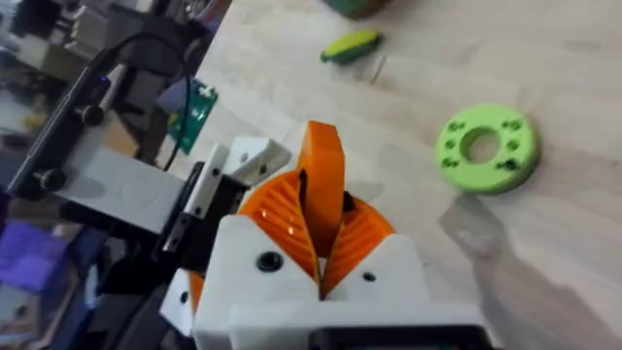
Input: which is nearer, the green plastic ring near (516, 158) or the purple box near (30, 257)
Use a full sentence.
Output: Between the green plastic ring near (516, 158) and the purple box near (30, 257), the one closer to the camera is the green plastic ring.
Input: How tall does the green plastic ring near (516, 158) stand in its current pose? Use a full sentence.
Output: The green plastic ring near (516, 158) rises 2.2 centimetres from the table.
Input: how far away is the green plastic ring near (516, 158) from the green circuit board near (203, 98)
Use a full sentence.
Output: The green circuit board near (203, 98) and the green plastic ring near (516, 158) sit about 67.5 centimetres from each other.
